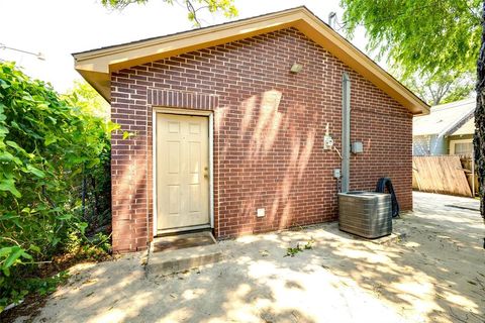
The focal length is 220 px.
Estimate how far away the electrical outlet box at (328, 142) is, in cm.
486.7
